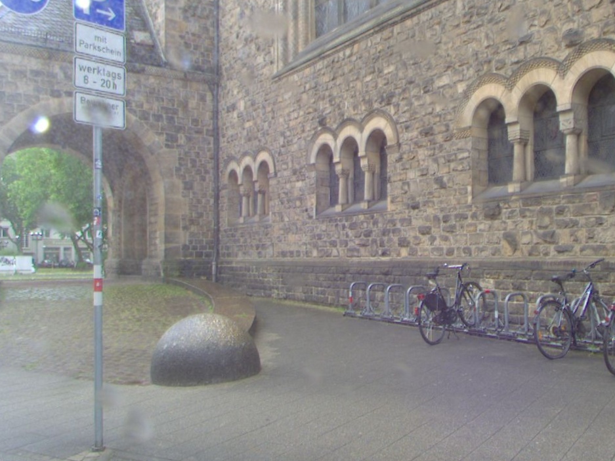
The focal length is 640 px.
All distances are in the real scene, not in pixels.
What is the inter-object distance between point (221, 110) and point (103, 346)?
38.9ft

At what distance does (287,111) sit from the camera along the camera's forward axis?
17003mm

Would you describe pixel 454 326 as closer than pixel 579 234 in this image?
No

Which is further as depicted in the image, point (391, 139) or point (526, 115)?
point (391, 139)

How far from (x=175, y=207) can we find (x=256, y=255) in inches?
134

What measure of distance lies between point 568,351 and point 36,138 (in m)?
21.2

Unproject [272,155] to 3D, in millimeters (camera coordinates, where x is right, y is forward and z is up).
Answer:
(-916, 17631, 1933)

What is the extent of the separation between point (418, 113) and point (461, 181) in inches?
71.7

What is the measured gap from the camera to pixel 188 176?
66.9ft

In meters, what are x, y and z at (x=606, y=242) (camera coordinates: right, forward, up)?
(4.20, 8.72, -0.16)

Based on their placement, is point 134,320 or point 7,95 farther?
point 7,95

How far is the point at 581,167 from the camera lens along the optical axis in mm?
9419

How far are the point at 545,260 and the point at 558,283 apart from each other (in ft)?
5.47

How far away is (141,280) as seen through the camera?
2115 cm

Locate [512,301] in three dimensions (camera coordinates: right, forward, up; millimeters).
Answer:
(3261, 9958, -1083)

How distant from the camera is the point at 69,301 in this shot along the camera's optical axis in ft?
50.8

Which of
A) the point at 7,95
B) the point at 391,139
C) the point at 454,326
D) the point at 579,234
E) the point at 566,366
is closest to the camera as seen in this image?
the point at 566,366

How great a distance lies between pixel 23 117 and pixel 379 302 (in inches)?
446

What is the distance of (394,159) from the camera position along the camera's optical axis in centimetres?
1295

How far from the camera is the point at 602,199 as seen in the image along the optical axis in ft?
28.7

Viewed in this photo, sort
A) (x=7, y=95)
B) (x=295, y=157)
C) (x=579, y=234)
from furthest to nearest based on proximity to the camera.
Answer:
(x=7, y=95), (x=295, y=157), (x=579, y=234)

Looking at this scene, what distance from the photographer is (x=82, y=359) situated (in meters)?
9.27

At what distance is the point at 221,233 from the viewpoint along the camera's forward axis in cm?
2064
